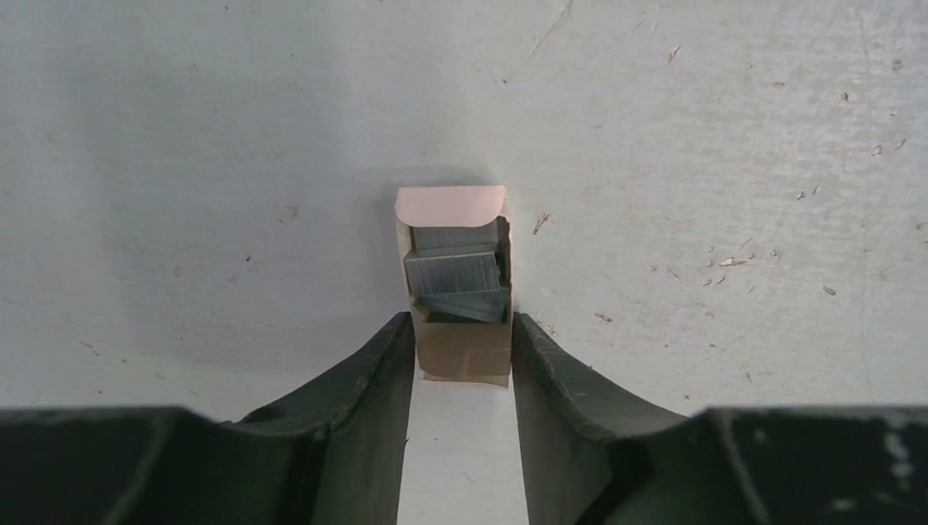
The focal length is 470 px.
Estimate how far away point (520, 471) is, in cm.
18.6
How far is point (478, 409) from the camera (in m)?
0.174
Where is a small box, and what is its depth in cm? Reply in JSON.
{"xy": [462, 349], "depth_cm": 14.1}
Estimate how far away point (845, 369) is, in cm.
14.4
